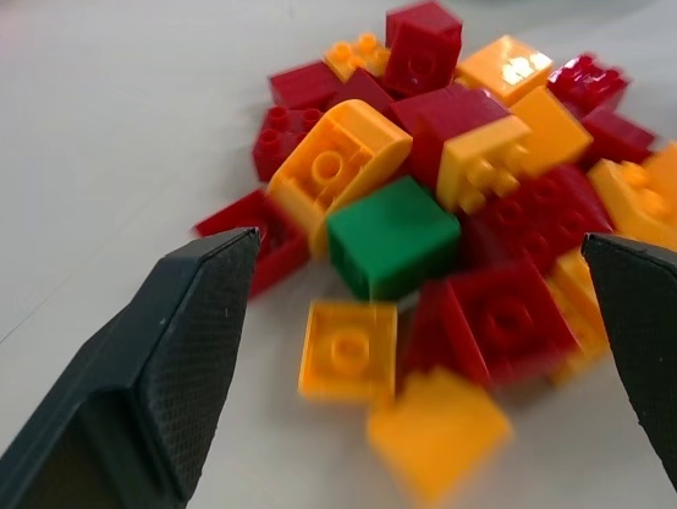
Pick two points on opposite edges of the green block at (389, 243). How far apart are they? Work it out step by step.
Physical span ≈ 4.5 cm
Endpoints: (338, 269), (450, 213)
Span in the image = √((450 − 338)² + (269 − 213)²) = 125 px
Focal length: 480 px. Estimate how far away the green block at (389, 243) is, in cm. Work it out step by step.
Distance = focal length × physical span / span in the image = 480 × 4.5 / 125 = 17.3 cm
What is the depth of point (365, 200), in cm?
17.1
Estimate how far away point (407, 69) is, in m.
0.213
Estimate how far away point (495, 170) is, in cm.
16.4
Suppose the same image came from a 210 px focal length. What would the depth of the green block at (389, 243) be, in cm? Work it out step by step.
Distance = focal length × physical span / span in the image = 210 × 4.5 / 125 = 7.6 cm
